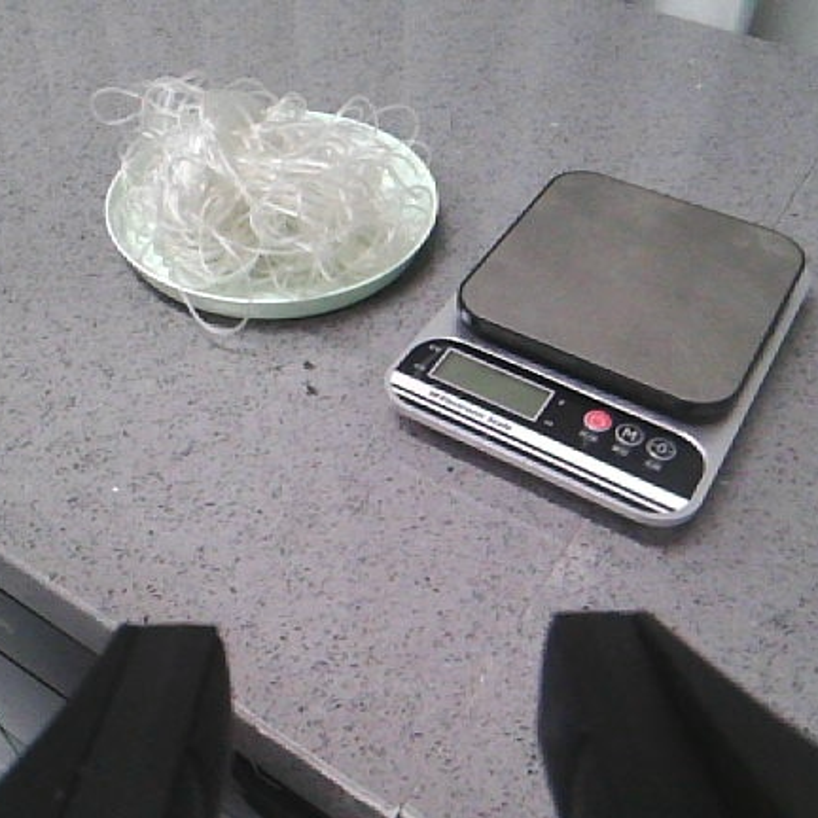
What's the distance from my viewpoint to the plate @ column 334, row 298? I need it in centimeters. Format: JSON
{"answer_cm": 46.7}
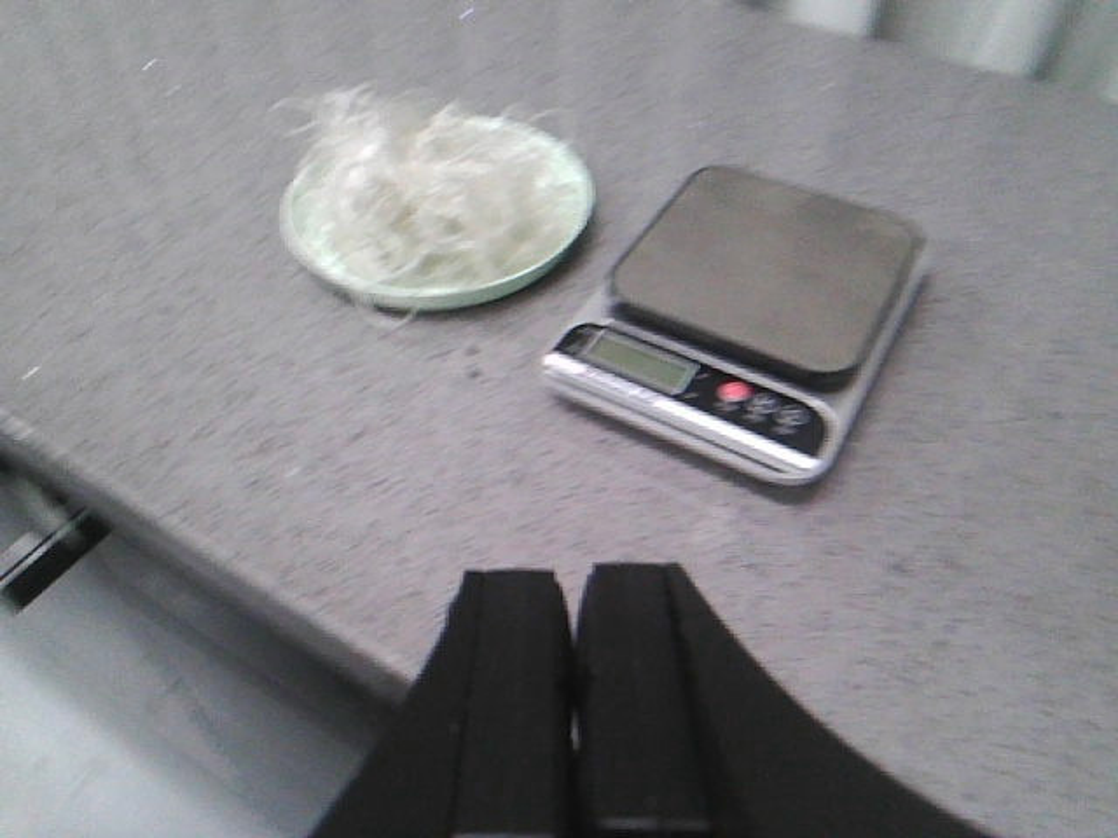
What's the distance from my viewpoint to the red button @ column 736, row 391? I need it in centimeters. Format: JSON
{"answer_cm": 41.3}
